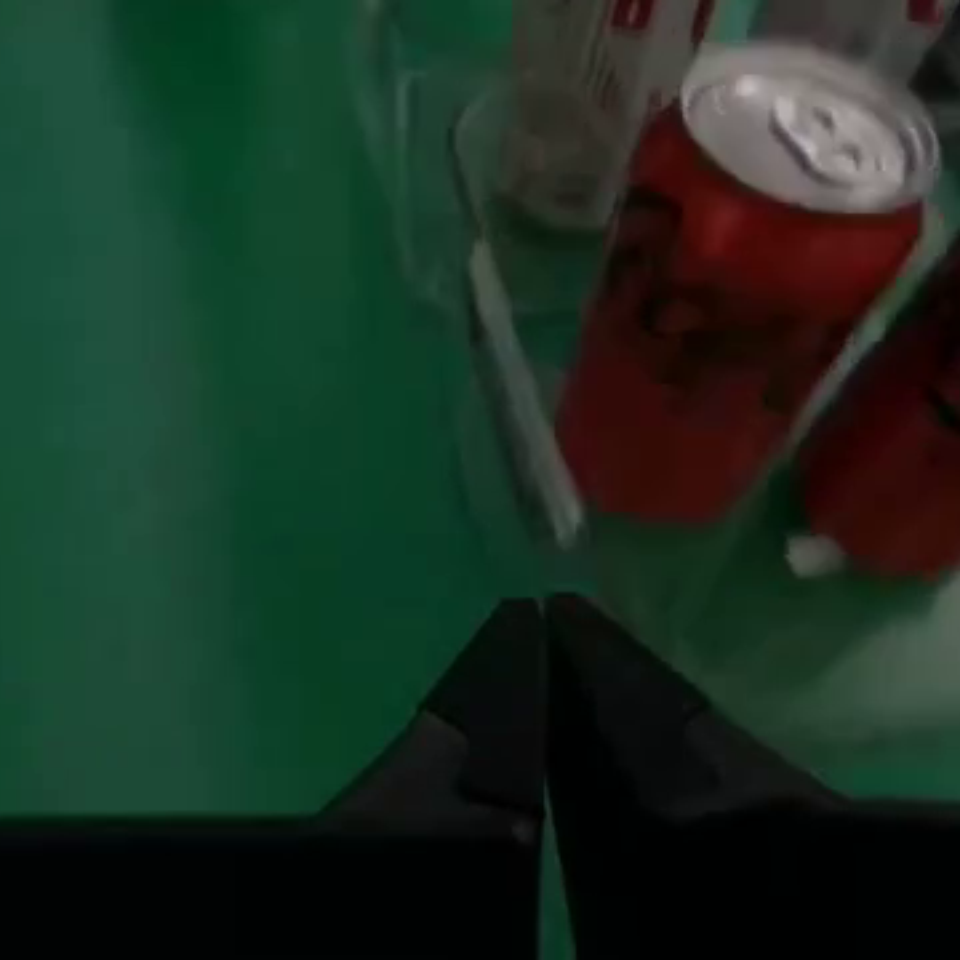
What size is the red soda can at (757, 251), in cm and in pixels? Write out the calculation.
Physical size ≈ 12.3 cm
Edges: (669, 517), (823, 54)
Size in the image = √((823 - 669)² + (517 - 54)²) = 488 px
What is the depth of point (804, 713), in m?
0.244
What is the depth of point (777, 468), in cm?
28.8
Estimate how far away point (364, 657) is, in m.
0.241
